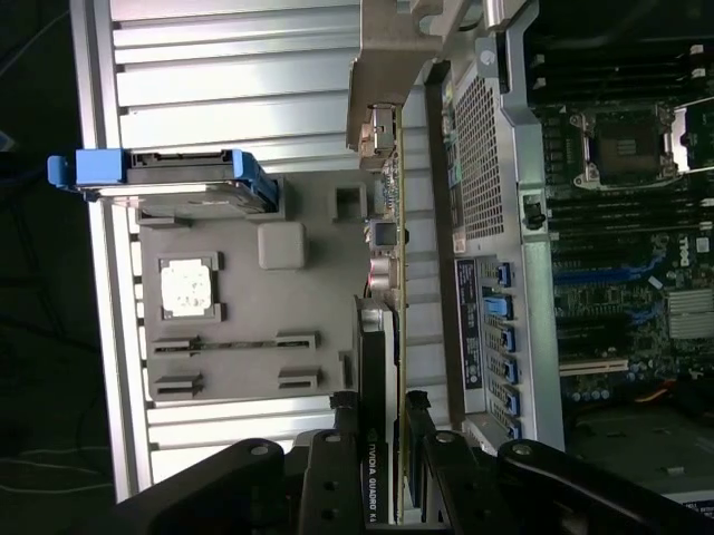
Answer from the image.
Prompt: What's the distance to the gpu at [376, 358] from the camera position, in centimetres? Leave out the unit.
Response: 14

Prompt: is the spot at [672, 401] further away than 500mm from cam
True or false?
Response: False.

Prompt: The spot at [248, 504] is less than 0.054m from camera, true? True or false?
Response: False.

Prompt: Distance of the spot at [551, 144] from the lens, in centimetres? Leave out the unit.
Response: 40

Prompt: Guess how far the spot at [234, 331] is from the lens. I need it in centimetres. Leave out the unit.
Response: 41

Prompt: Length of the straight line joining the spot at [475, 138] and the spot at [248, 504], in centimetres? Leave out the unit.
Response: 29

